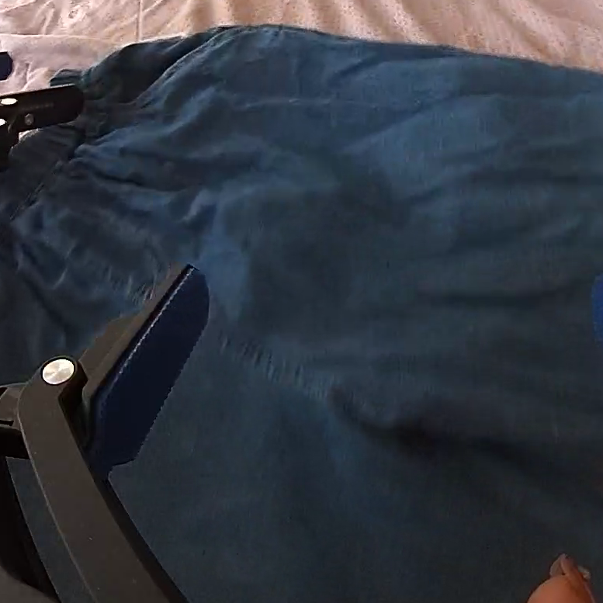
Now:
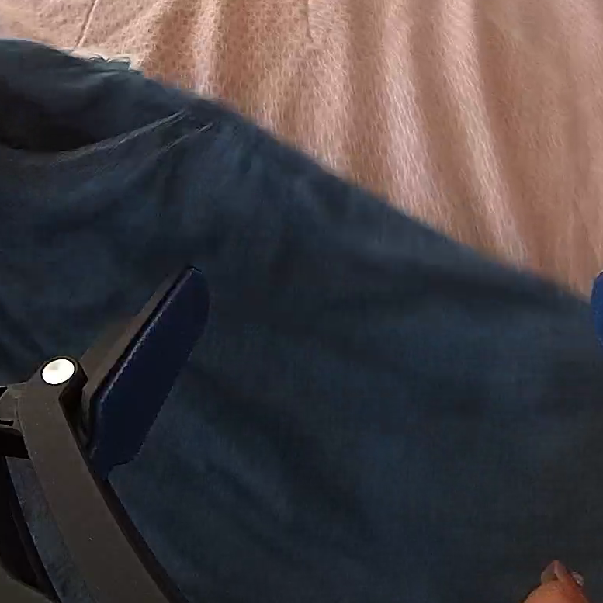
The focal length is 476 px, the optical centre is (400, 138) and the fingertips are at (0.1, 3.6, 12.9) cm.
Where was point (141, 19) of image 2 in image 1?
[177, 17]
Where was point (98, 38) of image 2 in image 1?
[151, 34]
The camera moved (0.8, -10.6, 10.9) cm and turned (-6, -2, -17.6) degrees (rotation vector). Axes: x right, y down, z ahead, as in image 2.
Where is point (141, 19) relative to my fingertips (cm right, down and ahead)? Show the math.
Same point in image 1: (177, 17)
Lens distortion: too large to triangulate
Depth: about 19.2 cm
Right of the camera: about -12.0 cm
Down from the camera: about -5.5 cm
Offset = (right, down, depth) - fingertips = (-12.0, -5.5, 19.2) - (0.1, 3.6, 12.9) = (-12.1, -9.1, 6.3) cm
Between the fingers? no
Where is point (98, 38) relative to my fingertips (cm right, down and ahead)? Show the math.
Same point in image 1: (151, 34)
Lens distortion: too large to triangulate
Depth: about 18.3 cm
Right of the camera: about -13.9 cm
Down from the camera: about -4.6 cm
Offset = (right, down, depth) - fingertips = (-13.9, -4.6, 18.3) - (0.1, 3.6, 12.9) = (-14.0, -8.2, 5.4) cm
Between the fingers? no
